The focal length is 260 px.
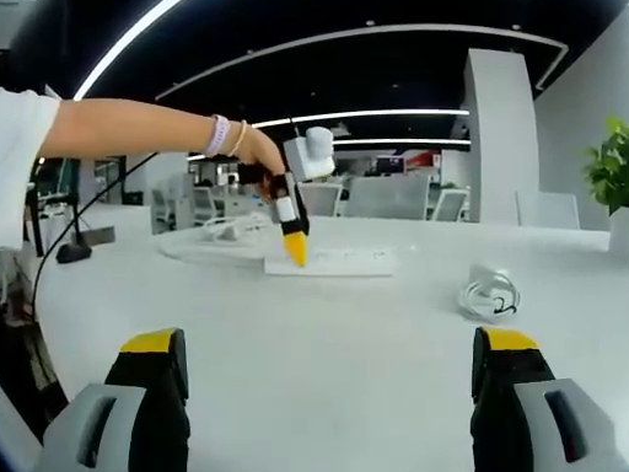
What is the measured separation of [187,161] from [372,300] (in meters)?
5.179

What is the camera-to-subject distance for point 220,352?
0.631 feet

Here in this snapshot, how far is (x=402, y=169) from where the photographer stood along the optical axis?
4.533m

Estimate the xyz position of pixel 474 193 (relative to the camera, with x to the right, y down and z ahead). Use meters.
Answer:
(1.727, -0.439, 2.401)

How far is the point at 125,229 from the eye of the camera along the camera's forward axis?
171.6 centimetres

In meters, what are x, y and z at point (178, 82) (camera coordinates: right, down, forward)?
(-2.177, -2.343, 3.156)

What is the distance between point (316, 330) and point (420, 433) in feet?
0.467

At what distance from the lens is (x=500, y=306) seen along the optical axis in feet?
0.743

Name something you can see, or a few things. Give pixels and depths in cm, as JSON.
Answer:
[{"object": "charger", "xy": [487, 290], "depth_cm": 25.7}, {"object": "power strip", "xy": [331, 261], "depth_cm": 38.0}]

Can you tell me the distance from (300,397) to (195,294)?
0.217m

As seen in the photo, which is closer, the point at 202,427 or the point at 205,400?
the point at 202,427

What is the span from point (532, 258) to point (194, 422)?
597mm

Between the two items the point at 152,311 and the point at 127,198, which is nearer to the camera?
the point at 152,311

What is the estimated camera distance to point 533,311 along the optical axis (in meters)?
0.210

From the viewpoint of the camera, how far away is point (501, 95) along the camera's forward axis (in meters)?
1.818

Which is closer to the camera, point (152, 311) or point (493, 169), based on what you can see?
point (152, 311)

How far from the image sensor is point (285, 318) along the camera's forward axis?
256mm

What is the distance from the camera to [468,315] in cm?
23.6
